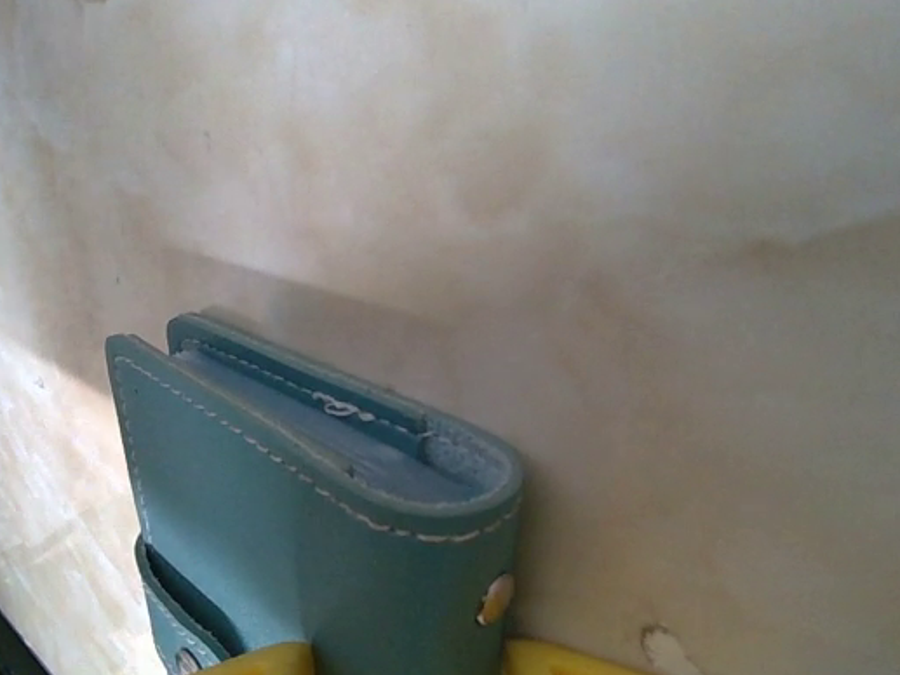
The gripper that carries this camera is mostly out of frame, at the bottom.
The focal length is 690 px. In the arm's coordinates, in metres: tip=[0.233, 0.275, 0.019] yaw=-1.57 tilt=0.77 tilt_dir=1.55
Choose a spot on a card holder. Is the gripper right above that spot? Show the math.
Card holder: at (322, 510)
Where the gripper would land: (410, 673)
Offset right in the image ≈ -0.004 m
Offset up in the image ≈ 0.029 m
Image right, in the arm's axes = (cos(yaw), sin(yaw)) = (cos(-1.57), sin(-1.57)) = (0.001, -1.000)
Image up, in the arm's axes = (-sin(yaw), cos(yaw)) = (1.000, 0.001)
Move = offset right × image right + offset up × image up = -0.004 × (0.001, -1.000) + 0.029 × (1.000, 0.001) = (0.029, 0.004) m
Goal = tip + move = (0.233, 0.275) + (0.029, 0.004) = (0.262, 0.279) m
Length of the move = √(0.029² + 0.004²) = 0.029 m
Lined up (within 0.02 m)? 0.029 ≥ 0.02, so no
